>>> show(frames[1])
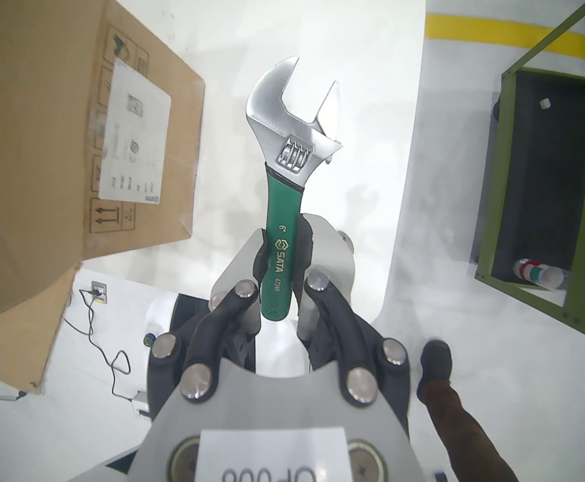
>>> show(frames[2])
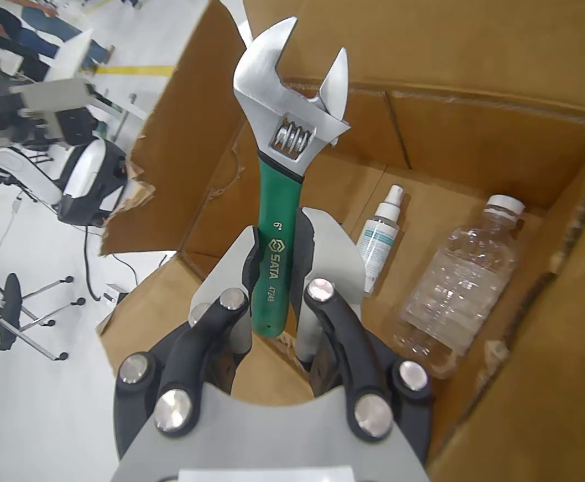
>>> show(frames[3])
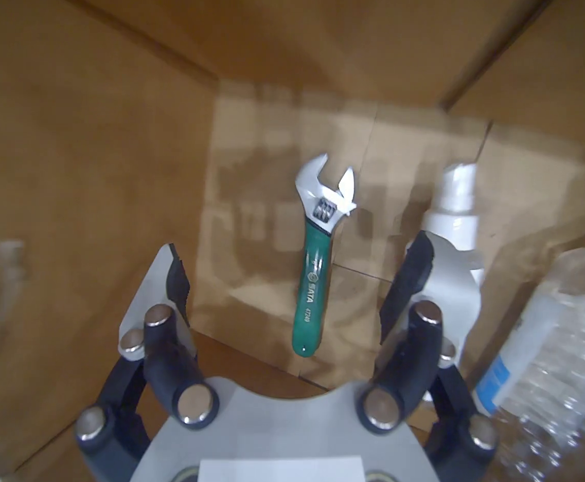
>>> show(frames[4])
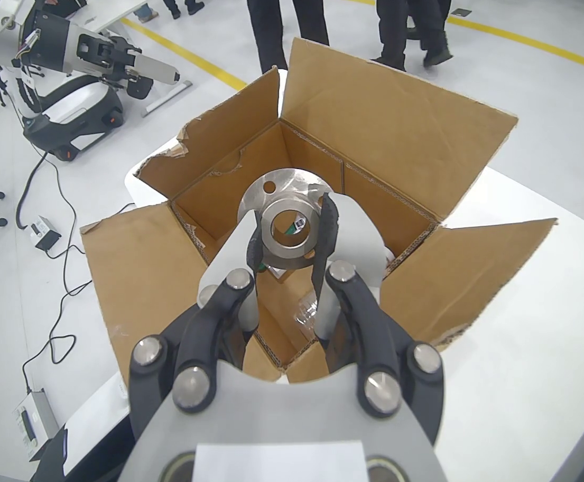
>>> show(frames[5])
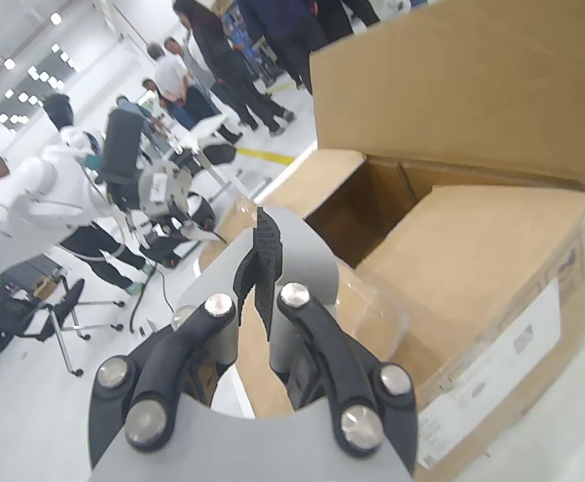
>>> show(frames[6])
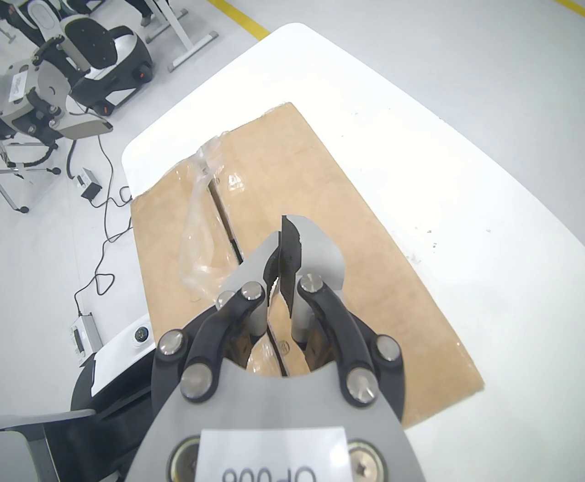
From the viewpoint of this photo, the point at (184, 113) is 55.2 cm away.
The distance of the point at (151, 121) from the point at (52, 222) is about 103.6 cm.
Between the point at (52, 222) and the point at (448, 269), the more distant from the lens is the point at (52, 222).
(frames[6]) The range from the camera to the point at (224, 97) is 52.5 cm.
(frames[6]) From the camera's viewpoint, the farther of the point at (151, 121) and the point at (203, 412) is the point at (151, 121).
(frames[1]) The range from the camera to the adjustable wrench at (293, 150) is 10.7 cm.
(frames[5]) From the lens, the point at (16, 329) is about 181.1 cm away.
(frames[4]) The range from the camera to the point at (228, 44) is 213.6 cm.
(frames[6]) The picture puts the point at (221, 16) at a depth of 173.0 cm.
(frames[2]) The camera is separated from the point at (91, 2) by 359.8 cm.
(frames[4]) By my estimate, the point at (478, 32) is 163.3 cm from the camera.
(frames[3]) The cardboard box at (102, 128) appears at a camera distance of 11.1 cm.
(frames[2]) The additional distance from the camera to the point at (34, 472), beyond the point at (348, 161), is 135.2 cm.
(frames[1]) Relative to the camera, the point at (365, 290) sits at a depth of 28.3 cm.
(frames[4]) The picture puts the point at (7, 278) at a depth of 139.7 cm.
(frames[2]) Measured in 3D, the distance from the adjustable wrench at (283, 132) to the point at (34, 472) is 313.5 cm.
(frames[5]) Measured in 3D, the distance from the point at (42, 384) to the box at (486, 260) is 334.6 cm.
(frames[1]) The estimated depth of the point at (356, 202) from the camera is 27.6 cm.
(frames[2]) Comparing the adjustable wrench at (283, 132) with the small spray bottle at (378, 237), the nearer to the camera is the adjustable wrench.
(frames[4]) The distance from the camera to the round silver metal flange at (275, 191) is 13.1 cm.
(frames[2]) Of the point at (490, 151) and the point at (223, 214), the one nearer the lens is the point at (490, 151).
